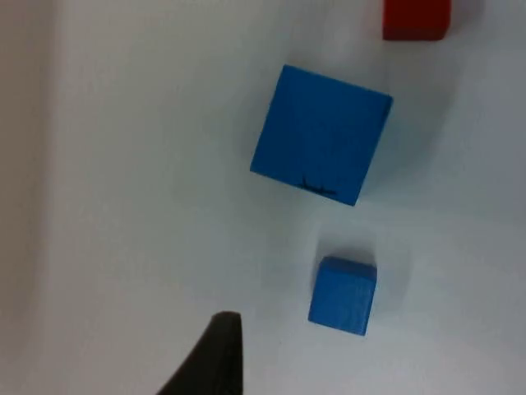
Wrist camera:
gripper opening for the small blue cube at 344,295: 31 mm
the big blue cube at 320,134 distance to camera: 234 mm
